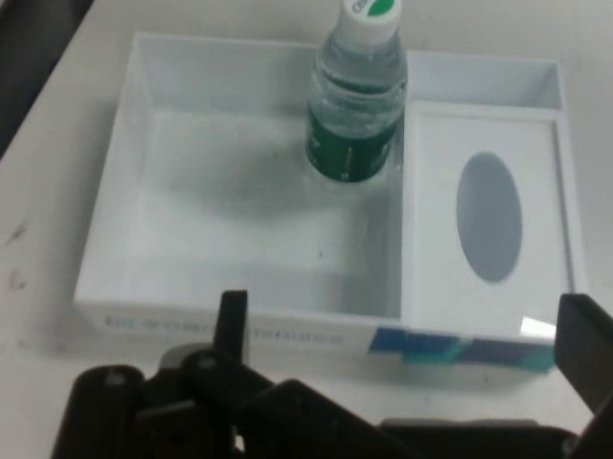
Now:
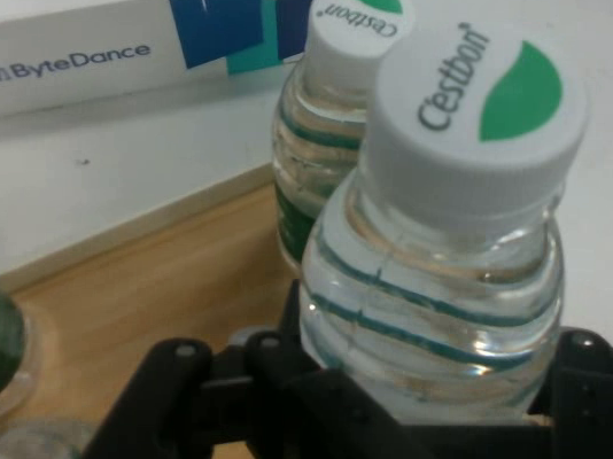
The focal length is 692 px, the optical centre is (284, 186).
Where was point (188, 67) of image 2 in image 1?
[369, 351]
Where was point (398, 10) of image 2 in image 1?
out of view
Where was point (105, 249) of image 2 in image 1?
out of view
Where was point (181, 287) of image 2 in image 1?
out of view
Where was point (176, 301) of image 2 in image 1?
out of view
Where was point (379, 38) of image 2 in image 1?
out of view
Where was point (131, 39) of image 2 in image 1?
[333, 334]
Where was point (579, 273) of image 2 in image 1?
out of view
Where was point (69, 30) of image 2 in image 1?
[287, 323]
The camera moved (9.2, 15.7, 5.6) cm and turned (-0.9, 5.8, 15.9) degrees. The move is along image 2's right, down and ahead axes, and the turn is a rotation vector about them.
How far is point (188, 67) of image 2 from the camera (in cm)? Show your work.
Match in image 1: (369, 351)
Lens distortion: small
Without the rotation = (369, 351) rotated by (0.9, -5.8, -15.9) degrees = (339, 318)
Disparity in y = 318 - 67 = 251 px
Pixels from centre = 318 - 186 = 132 px
Depth = (focal length * move down - pixels from centre * move ahead) / disparity = (692 * 15.7 - 132 * 5.6) / 251 = (10864.4 - 739.2) / 251 = 10125.2 / 251 = 40.3 cm
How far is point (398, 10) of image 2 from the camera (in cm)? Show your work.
Match in image 1: out of view, so can't triangulate
Depth ~ 20.3 cm
